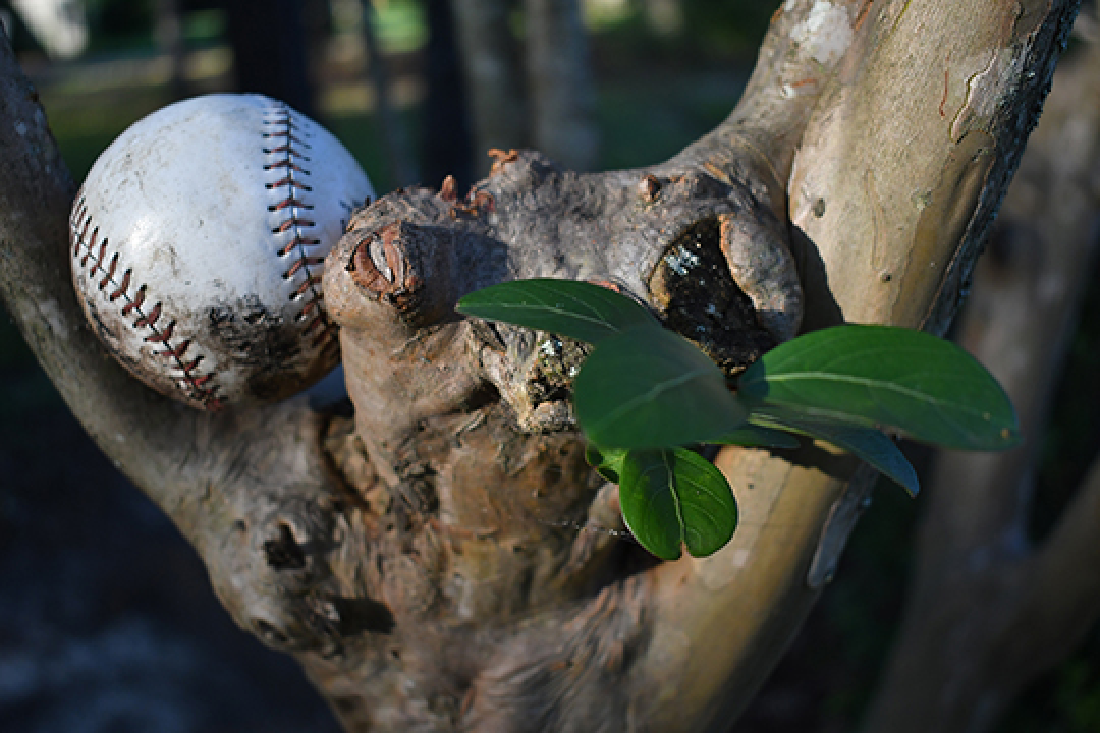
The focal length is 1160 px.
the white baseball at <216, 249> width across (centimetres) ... 8.1
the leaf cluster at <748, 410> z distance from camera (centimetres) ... 21.7
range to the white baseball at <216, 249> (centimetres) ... 29.3
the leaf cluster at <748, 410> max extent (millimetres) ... 103
